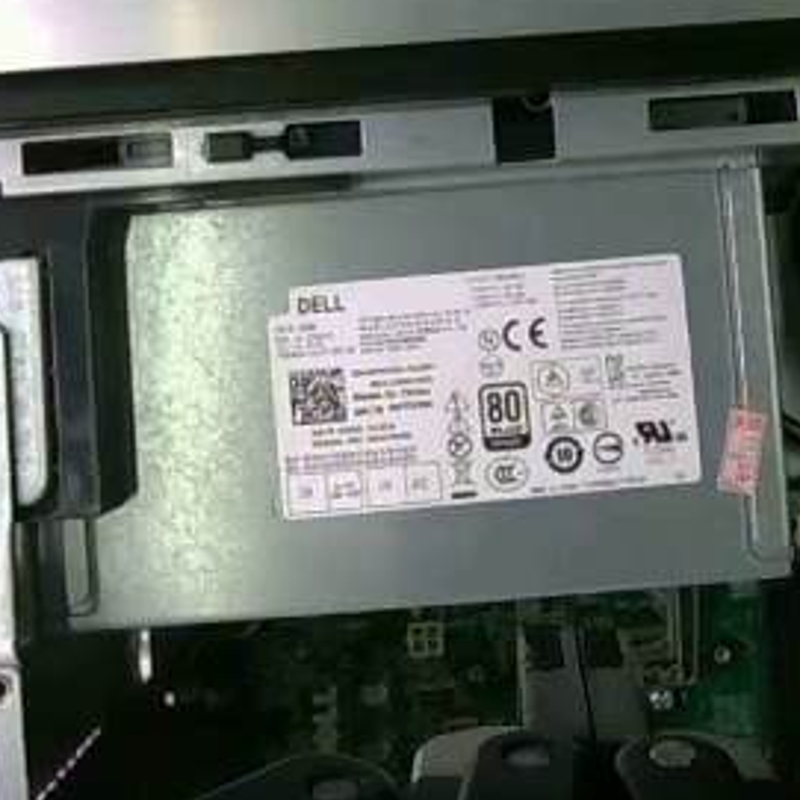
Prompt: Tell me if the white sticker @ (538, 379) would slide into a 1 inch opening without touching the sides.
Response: No

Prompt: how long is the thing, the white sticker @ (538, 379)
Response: 3.0 inches

